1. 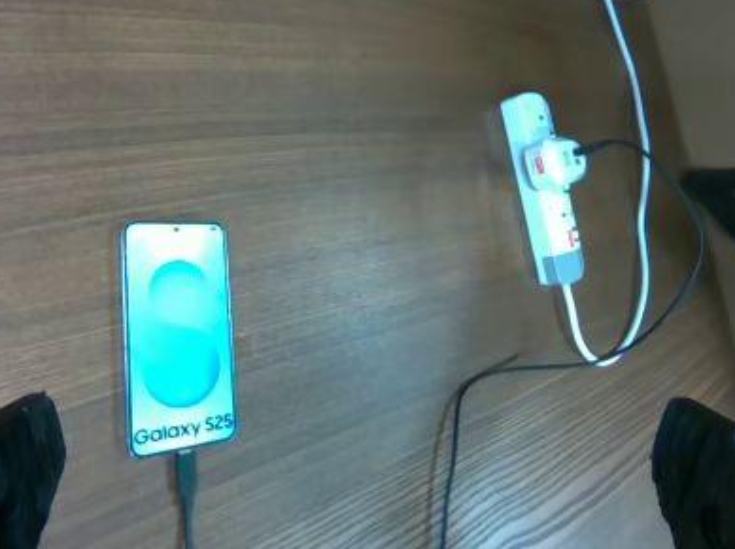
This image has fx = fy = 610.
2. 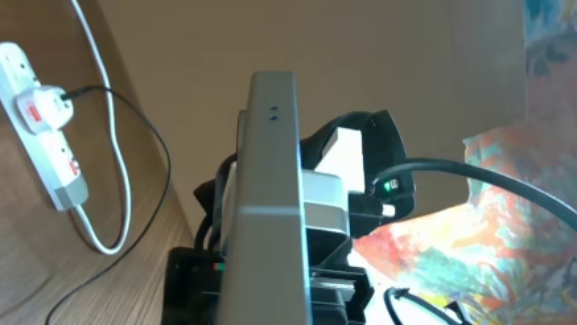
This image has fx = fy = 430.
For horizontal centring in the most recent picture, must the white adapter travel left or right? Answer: Right.
